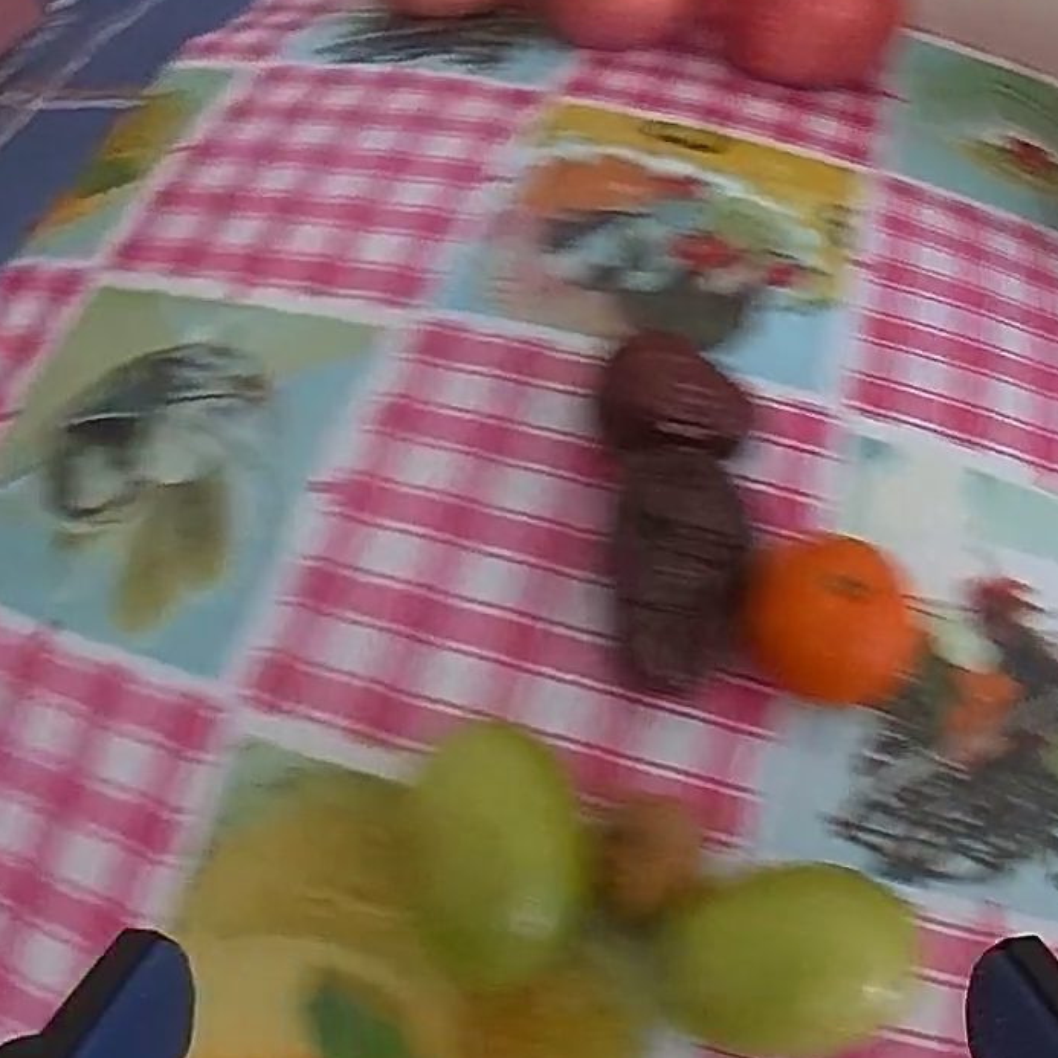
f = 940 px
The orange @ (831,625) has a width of four centimetres.
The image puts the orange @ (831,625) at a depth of nineteen centimetres.
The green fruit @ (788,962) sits sixteen centimetres from the camera.
